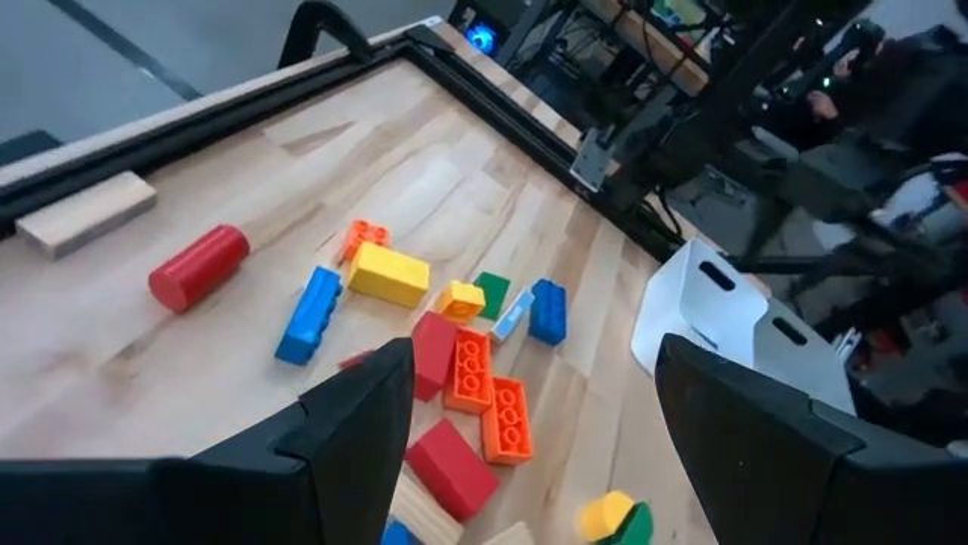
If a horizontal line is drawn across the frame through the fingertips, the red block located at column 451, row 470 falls below it.
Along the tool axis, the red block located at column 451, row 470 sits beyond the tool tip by 16.5 cm.
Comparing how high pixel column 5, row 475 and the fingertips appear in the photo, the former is lower.
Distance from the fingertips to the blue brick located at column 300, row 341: 25.1 cm.
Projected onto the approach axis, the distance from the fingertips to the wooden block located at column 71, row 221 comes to 19.7 cm.
